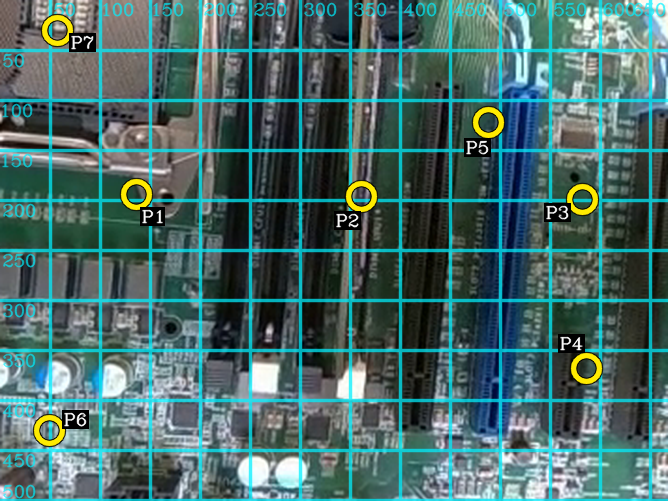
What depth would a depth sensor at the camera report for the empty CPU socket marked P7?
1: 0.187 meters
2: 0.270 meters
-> 1
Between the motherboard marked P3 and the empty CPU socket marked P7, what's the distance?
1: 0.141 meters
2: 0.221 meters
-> 1
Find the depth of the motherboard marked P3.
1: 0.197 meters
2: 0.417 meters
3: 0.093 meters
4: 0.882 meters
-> 1
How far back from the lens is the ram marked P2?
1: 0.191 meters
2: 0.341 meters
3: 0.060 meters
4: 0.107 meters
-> 1
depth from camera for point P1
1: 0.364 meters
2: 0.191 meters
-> 2
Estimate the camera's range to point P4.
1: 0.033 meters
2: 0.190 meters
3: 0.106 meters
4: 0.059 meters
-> 2
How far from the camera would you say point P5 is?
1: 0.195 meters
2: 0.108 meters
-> 1
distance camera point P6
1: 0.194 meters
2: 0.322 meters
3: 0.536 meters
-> 1
